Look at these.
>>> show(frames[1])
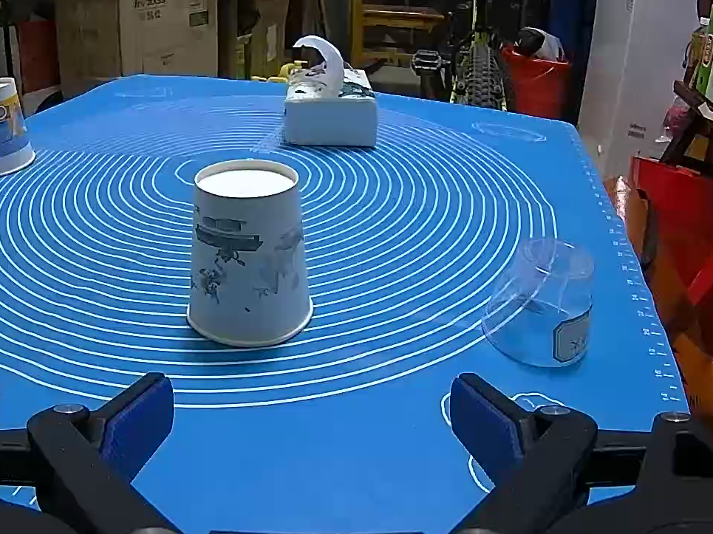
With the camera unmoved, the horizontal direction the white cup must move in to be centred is right.
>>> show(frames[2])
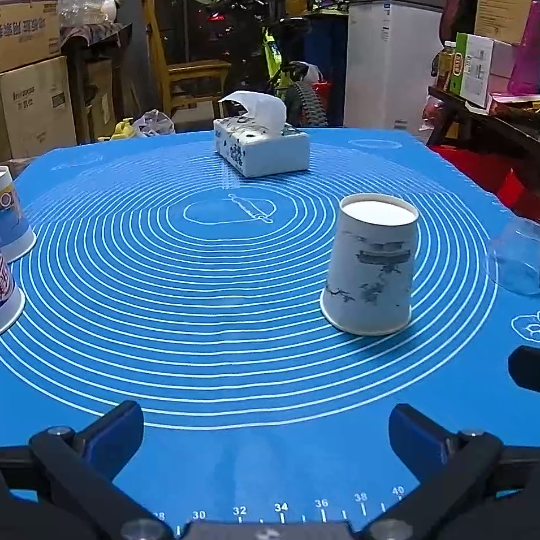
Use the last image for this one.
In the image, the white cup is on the right.
